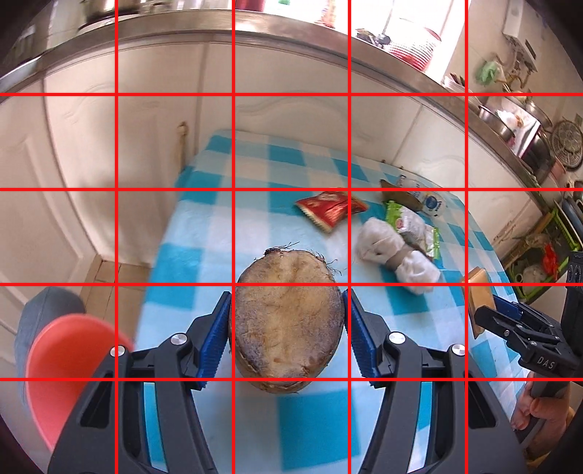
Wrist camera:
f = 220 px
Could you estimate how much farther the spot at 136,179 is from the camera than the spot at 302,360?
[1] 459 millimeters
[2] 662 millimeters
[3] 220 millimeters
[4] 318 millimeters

4

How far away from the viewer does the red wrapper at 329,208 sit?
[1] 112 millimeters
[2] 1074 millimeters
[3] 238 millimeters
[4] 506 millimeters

3

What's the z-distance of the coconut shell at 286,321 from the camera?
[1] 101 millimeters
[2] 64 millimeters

1

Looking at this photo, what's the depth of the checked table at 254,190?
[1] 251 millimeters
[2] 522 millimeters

1

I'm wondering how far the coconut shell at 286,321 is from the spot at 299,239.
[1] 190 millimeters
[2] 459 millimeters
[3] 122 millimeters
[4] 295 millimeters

3

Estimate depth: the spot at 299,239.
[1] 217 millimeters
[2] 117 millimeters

1

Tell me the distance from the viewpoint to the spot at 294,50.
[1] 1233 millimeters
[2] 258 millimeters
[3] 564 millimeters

2

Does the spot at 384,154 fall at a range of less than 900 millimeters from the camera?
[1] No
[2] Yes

2

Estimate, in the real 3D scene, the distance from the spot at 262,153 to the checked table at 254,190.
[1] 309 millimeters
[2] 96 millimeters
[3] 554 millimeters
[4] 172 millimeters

2

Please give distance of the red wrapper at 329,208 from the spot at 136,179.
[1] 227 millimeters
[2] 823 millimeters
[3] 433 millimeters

3

